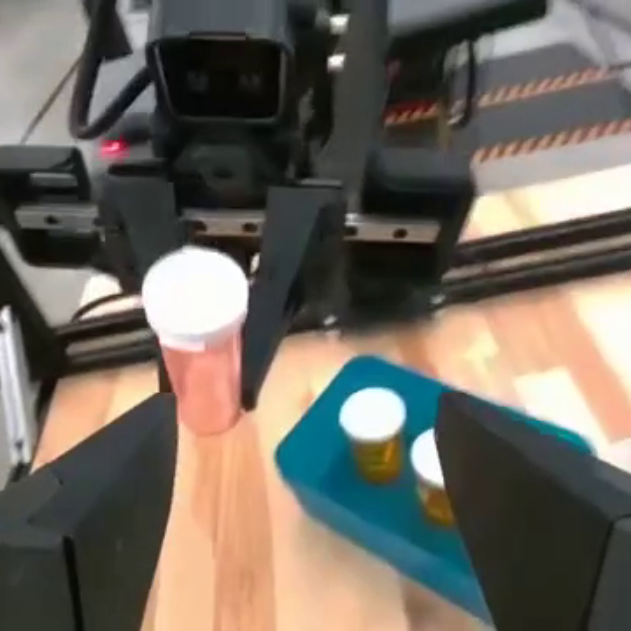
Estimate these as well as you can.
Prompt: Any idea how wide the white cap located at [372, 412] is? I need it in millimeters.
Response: about 48 millimeters

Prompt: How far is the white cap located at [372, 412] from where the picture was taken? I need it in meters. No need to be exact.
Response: about 0.43 meters

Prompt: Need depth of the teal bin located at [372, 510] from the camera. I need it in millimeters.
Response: about 422 millimeters

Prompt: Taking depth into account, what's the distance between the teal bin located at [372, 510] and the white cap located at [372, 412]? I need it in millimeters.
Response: about 73 millimeters

